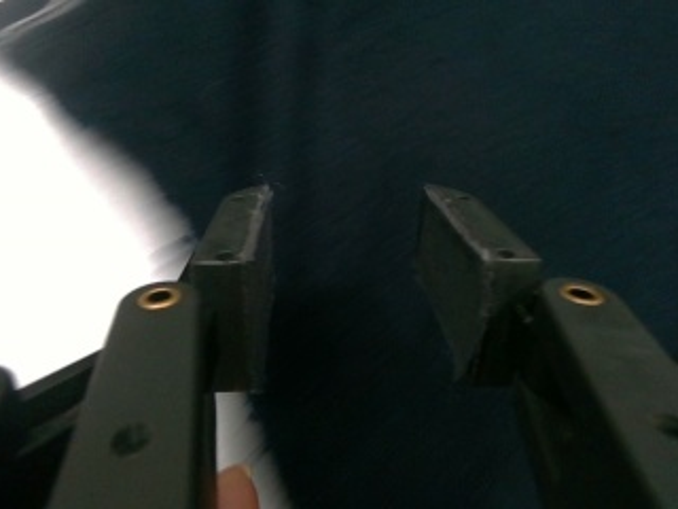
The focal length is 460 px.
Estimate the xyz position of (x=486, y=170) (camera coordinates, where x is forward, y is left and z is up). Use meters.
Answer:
(0.185, -0.058, 0.033)

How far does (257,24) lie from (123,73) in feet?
0.178

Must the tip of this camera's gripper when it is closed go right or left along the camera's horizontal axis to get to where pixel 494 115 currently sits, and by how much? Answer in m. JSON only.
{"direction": "right", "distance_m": 0.063}

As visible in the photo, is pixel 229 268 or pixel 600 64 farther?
pixel 600 64

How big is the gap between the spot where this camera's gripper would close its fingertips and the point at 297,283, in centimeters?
5.9

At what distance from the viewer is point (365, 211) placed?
0.171 meters

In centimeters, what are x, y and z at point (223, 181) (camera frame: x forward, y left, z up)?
(16.4, 4.2, 2.6)

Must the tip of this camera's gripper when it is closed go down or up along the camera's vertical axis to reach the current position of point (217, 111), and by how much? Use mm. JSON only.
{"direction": "up", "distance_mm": 48}

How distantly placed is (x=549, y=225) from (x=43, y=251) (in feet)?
0.606

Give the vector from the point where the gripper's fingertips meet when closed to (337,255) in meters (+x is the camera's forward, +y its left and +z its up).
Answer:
(0.059, 0.001, -0.005)

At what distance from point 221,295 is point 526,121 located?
16.0 centimetres

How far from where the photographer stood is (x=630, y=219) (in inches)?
7.48

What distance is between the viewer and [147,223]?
0.509 ft

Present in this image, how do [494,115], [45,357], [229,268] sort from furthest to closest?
[494,115] → [45,357] → [229,268]

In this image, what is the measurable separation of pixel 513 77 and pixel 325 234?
10.6 cm

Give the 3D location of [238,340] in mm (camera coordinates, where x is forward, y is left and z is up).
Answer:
(83, 18, -16)

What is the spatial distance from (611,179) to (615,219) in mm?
17

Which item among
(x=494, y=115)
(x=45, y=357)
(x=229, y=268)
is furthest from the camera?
(x=494, y=115)

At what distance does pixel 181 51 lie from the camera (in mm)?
171

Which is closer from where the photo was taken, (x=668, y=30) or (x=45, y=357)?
(x=45, y=357)

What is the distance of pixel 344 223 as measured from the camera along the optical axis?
0.554ft

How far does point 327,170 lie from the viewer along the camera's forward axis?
17.1cm

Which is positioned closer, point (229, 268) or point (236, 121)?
point (229, 268)

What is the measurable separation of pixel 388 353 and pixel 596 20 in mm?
169

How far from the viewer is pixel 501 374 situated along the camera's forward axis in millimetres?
88

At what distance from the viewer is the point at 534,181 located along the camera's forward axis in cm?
18.7

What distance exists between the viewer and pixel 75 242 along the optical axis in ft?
0.486
